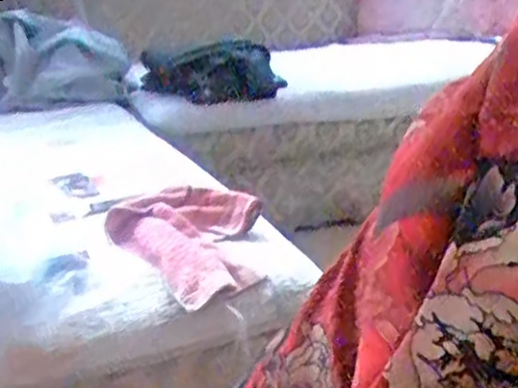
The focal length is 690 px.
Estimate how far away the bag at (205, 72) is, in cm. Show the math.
Edges: (142, 89), (283, 79)
True span ≈ 34.9 cm
Span in pixels = √((283 - 142)² + (89 - 79)²) = 141 px
Distance from the camera = focal length · true span / span in pixels = 690 · 34.9 / 141 = 170.8 cm
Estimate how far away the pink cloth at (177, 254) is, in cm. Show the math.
Edges: (105, 218), (257, 218)
True span ≈ 18.9 cm
Span in pixels = 257 - 105 = 152 px
Distance from the camera = focal length · true span / span in pixels = 690 · 18.9 / 152 = 85.8 cm
